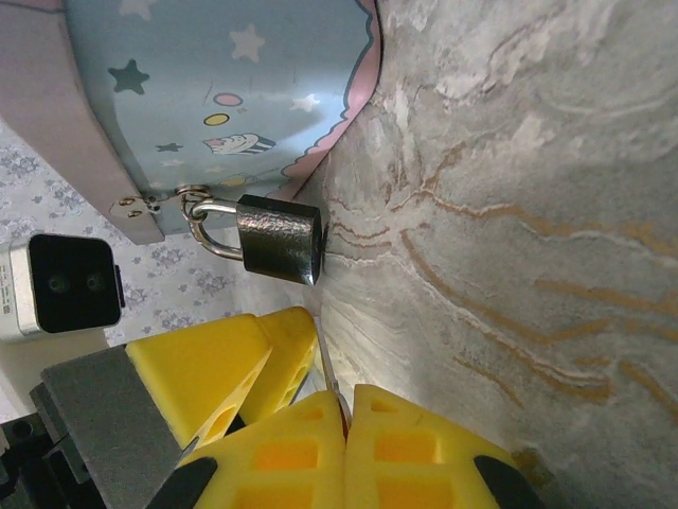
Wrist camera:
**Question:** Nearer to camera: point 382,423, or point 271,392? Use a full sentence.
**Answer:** Out of point 382,423 and point 271,392, closest to the camera is point 382,423.

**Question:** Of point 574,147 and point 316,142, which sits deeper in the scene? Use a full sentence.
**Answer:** Checking point 574,147 against point 316,142, the farther from the camera turns out to be point 316,142.

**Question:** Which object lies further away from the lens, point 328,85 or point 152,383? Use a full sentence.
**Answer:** Depth comparison of point 328,85 and point 152,383: the farther is point 152,383.

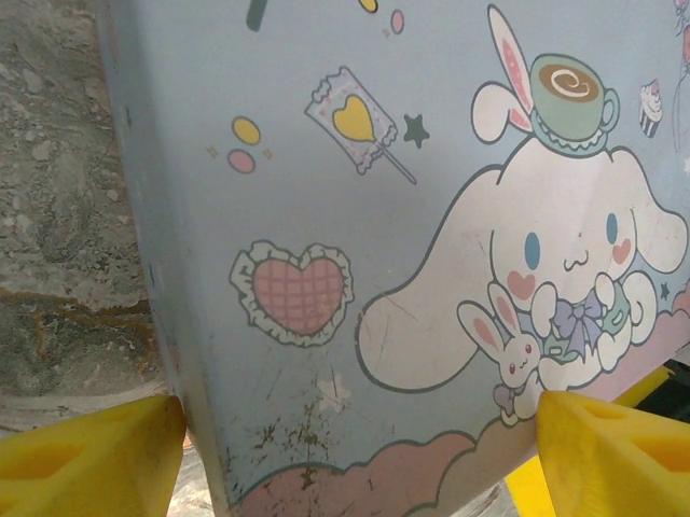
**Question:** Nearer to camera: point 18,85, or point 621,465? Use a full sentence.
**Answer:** Out of point 18,85 and point 621,465, closest to the camera is point 621,465.

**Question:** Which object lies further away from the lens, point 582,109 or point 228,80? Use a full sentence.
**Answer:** Depth comparison of point 582,109 and point 228,80: the farther is point 582,109.

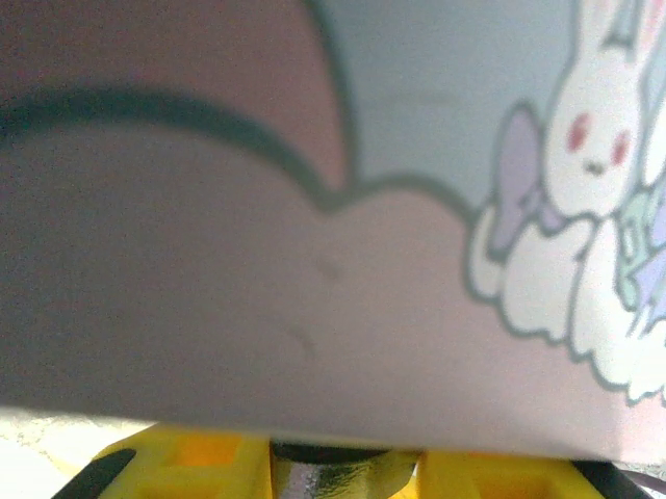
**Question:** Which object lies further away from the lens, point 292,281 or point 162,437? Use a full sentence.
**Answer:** Depth comparison of point 292,281 and point 162,437: the farther is point 162,437.

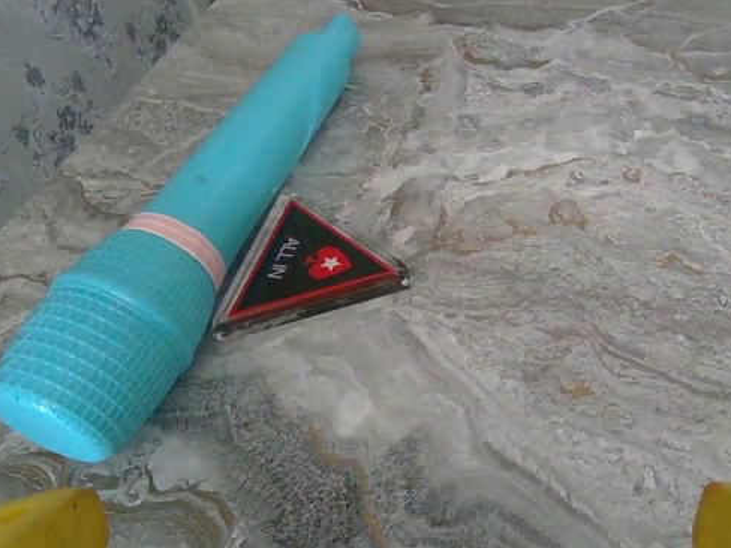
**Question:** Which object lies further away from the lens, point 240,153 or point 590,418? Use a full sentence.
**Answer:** Depth comparison of point 240,153 and point 590,418: the farther is point 240,153.

